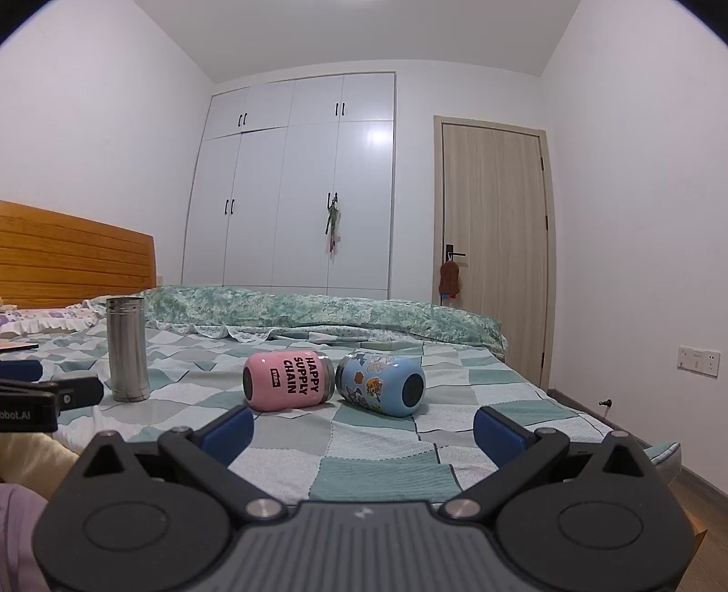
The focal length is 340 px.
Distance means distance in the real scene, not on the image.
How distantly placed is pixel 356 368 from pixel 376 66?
9.538 ft

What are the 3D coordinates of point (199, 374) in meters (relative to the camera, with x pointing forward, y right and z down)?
(0.557, -0.298, 0.081)

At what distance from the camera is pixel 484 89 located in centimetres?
215.5

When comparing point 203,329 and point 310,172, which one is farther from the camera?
point 310,172

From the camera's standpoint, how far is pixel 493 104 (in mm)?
2159

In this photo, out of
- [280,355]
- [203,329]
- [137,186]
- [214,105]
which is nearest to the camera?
[280,355]

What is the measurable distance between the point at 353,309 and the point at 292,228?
4.776 ft

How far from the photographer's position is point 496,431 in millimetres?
105

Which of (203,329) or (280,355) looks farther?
(203,329)

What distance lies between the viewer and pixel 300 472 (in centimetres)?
24.5

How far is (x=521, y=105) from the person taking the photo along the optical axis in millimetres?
2129

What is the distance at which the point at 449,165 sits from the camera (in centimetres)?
223.7

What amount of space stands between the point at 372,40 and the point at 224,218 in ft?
6.339

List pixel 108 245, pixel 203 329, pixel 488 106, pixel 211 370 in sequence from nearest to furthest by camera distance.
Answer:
pixel 211 370
pixel 203 329
pixel 108 245
pixel 488 106

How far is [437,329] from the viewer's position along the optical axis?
44.73 inches

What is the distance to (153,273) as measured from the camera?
2058 mm

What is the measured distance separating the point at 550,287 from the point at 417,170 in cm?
129.7

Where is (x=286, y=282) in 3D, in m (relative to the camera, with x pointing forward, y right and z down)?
(2.417, -0.570, -0.342)

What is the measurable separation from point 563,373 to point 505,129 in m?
1.914

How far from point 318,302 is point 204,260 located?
173.3 cm

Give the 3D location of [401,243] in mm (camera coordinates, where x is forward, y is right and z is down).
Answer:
(2306, 263, -597)

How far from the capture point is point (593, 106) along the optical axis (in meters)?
1.377
